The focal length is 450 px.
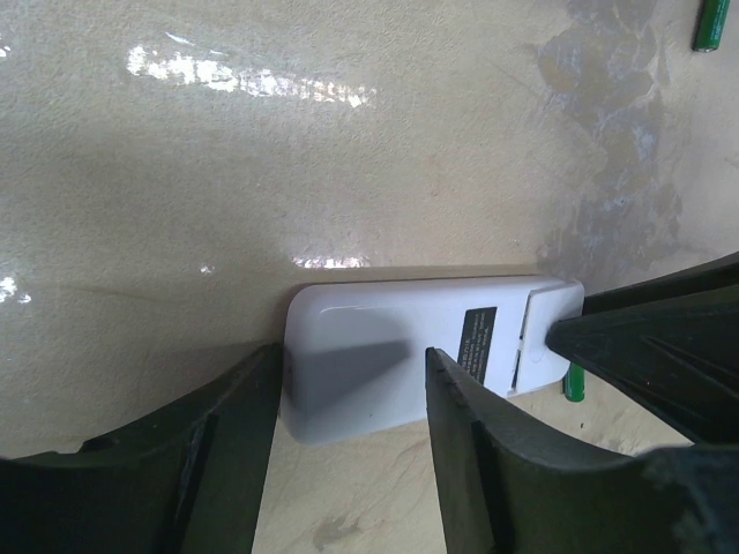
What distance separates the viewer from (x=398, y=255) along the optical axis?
167 millimetres

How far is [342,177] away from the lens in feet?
0.48

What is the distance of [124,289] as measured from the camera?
4.80 inches

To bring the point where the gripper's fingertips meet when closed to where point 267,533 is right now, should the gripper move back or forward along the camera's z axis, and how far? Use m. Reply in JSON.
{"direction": "forward", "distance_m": 0.022}

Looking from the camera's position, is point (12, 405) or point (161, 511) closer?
point (161, 511)

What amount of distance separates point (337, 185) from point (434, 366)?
0.07 m

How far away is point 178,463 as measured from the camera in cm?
6.9

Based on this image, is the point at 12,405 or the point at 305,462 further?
the point at 305,462

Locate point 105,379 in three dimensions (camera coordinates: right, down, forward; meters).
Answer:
(-0.076, 0.028, 0.126)

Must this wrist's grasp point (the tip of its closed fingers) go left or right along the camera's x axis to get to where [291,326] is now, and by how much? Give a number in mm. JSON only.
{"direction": "left", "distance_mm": 18}

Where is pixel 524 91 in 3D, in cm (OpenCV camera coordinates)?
(5.9, -7.5, 17.8)

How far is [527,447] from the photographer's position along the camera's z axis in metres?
0.07

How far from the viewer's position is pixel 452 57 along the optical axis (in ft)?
0.51

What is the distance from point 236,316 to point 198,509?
0.07 meters

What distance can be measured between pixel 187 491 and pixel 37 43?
102 mm

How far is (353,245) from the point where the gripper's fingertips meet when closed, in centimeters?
3.7

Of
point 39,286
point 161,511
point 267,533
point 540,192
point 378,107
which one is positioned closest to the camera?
point 161,511

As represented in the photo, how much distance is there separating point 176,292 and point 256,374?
0.121ft

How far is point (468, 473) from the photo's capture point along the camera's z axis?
8.1cm

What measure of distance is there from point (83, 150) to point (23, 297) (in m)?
0.04

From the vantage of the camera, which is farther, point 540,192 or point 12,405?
point 540,192

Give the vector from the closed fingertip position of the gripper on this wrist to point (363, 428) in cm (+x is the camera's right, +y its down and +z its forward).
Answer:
(0.3, 2.7, 0.7)

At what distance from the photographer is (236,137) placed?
0.13 meters

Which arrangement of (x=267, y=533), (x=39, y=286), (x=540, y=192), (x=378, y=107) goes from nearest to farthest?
(x=39, y=286)
(x=378, y=107)
(x=267, y=533)
(x=540, y=192)

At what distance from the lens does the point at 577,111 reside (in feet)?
0.65

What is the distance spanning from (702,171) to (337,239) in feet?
0.80

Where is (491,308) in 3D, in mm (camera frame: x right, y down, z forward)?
(44, 11, 173)
